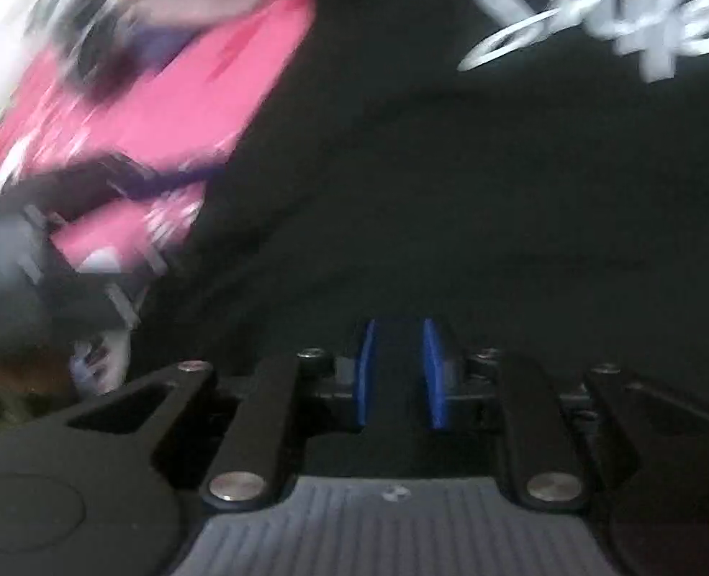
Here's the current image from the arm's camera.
Operator: the depth at pixel (248, 171) (inches)? Number only.
Robot: 13.1
Operator: From where this photo was taken, how far away is pixel (536, 43) (inches)? Number only.
Robot: 9.1
Operator: Which lies at a shorter distance from the camera: pixel (335, 221) or pixel (536, 293)?
Robot: pixel (536, 293)
Operator: Pixel (187, 400) and pixel (234, 303): which is further from the camera?
Robot: pixel (234, 303)
Operator: Tell me the distance from the viewpoint to pixel (638, 452). (in inches) Number only.
Robot: 2.5
